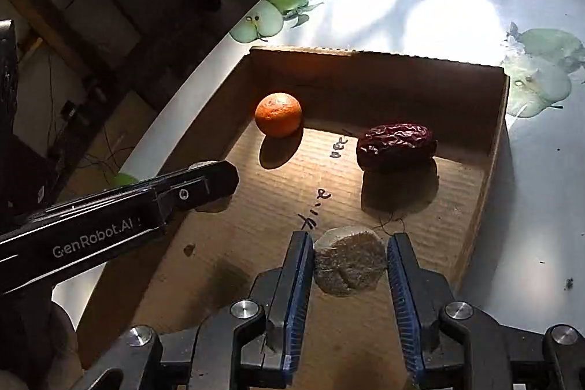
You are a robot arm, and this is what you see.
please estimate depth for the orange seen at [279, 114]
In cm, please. Around 24 cm
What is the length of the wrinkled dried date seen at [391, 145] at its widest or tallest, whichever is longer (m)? Around 0.04 m
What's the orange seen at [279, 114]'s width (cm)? Around 3 cm
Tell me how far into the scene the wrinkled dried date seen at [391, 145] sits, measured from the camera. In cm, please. Around 19 cm
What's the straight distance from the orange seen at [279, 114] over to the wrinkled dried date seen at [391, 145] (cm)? Around 9 cm
